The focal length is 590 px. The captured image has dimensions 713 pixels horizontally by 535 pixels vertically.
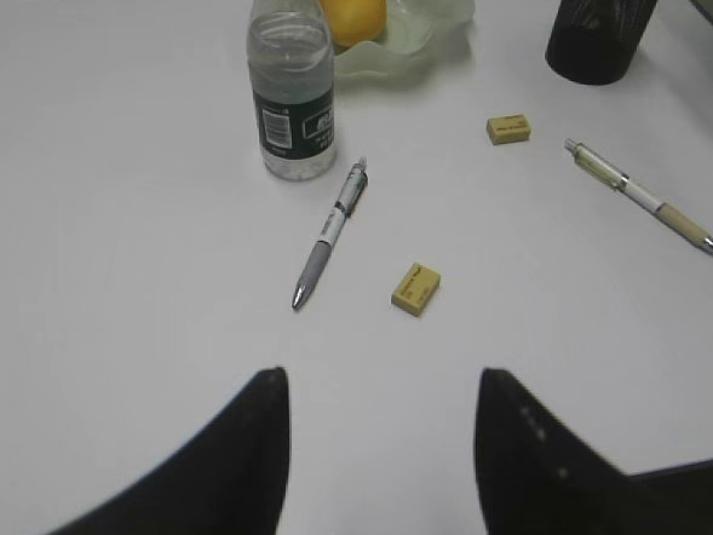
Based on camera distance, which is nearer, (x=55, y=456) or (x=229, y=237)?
(x=55, y=456)

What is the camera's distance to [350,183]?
45.9cm

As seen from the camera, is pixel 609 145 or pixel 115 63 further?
pixel 115 63

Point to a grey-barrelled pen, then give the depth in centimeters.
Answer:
[328, 234], 43.0 centimeters

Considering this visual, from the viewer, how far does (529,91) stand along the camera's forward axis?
0.54 m

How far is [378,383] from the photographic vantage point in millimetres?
372

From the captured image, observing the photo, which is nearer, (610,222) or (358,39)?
(610,222)

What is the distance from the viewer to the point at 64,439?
351 millimetres

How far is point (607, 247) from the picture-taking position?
436 mm

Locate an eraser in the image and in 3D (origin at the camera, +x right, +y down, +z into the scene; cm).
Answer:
(417, 288), at (4.1, 1.4, 40.1)

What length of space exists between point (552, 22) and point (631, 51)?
11.2 centimetres

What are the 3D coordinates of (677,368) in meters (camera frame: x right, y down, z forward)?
(0.204, 0.064, 0.379)

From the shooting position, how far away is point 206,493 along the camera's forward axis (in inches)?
2.99

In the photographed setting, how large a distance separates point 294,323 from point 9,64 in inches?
15.53

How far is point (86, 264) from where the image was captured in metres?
0.42

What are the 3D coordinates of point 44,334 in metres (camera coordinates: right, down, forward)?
(-0.200, 0.043, 0.391)

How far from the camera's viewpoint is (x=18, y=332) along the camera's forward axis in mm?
392

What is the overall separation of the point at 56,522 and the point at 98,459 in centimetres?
3.6

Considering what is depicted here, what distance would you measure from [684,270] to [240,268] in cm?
31.6
